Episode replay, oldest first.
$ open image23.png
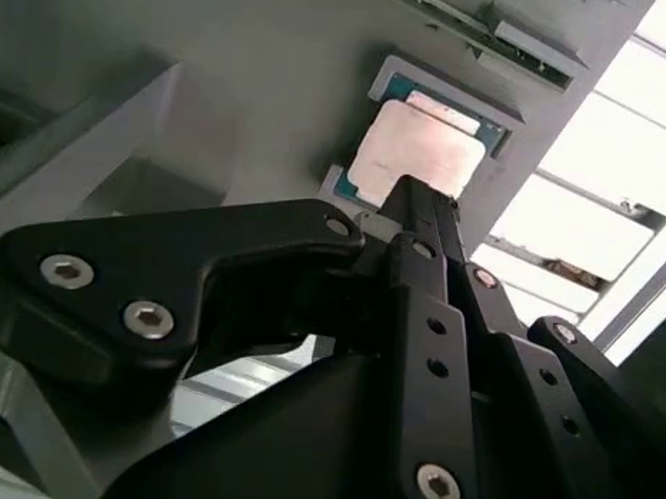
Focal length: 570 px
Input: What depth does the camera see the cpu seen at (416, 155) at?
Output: 21.0 centimeters
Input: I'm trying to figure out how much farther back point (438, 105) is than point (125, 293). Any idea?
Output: 12.5 centimeters
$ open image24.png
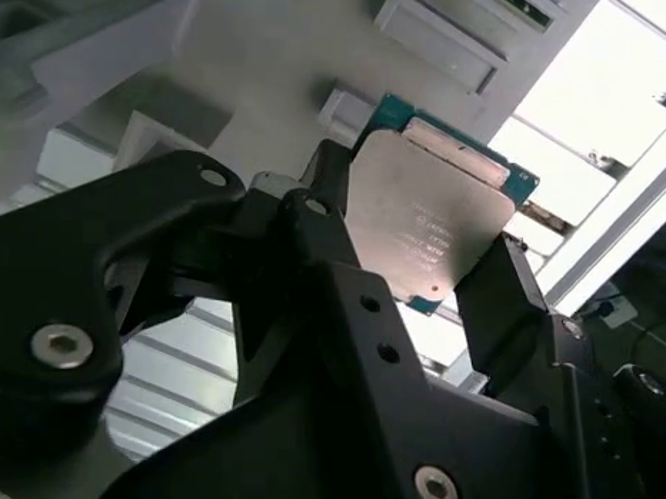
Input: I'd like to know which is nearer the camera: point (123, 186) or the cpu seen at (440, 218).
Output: point (123, 186)
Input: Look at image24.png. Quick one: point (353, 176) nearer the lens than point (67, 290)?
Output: nope
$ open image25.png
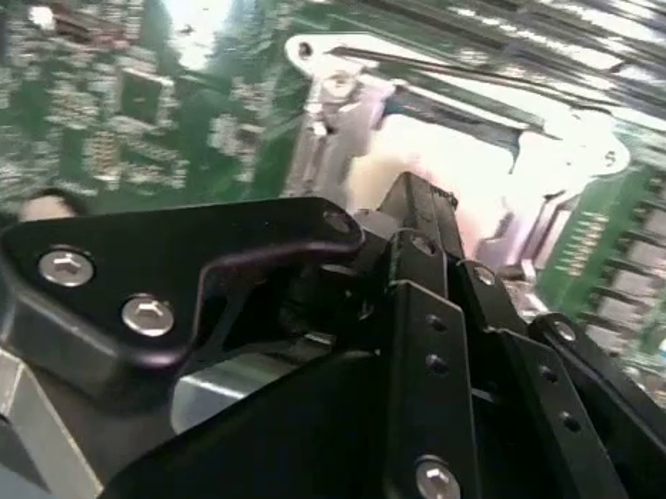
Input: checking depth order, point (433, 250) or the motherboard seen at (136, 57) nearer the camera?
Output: point (433, 250)
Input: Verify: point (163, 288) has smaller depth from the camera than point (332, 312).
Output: yep
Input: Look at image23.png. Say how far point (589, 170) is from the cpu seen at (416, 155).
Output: 7.8 centimeters
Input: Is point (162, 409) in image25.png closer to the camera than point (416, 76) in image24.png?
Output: yep
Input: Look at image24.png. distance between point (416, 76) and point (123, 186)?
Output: 17.9 centimeters
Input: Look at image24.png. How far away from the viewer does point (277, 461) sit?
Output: 6.8 centimeters
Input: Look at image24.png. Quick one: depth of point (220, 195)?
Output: 10.4 centimeters
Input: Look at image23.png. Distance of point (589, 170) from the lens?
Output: 22.8 centimeters
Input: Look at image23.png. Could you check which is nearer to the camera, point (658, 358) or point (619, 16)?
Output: point (619, 16)
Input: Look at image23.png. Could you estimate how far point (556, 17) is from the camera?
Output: 19.0 centimeters
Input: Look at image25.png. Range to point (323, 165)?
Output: 17.1 centimeters
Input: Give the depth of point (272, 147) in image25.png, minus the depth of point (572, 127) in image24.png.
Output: -7.9 centimeters
